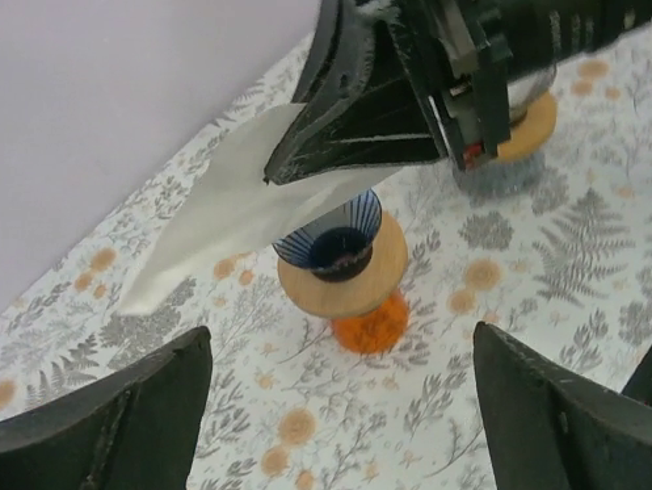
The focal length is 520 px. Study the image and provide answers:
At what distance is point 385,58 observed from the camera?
0.159m

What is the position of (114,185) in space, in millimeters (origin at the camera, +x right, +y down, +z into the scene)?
(-322, -89, 801)

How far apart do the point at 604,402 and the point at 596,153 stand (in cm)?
62.0

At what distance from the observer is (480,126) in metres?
0.181

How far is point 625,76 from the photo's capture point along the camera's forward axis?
0.675 metres

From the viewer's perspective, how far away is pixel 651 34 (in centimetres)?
70.5

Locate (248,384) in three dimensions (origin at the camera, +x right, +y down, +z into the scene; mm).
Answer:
(-87, 157, 577)

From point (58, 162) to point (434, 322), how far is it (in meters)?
0.552

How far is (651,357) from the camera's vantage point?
0.472 metres

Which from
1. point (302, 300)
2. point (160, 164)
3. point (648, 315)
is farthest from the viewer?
point (160, 164)

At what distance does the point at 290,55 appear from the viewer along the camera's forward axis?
0.910 m

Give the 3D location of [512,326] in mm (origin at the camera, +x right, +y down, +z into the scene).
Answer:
(195, 85, 527)

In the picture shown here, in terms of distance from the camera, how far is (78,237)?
79.3 cm

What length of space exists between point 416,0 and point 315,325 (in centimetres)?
49.0

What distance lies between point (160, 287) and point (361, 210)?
0.271m

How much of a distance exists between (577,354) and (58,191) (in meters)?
0.698

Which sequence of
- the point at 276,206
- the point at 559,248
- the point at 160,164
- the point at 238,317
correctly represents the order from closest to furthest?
1. the point at 276,206
2. the point at 559,248
3. the point at 238,317
4. the point at 160,164

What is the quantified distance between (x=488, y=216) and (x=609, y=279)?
0.499 ft

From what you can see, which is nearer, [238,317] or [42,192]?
[238,317]

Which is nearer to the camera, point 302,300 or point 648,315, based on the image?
point 302,300

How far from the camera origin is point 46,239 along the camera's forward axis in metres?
0.758

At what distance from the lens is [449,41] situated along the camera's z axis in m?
0.135

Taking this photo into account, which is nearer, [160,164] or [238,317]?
[238,317]
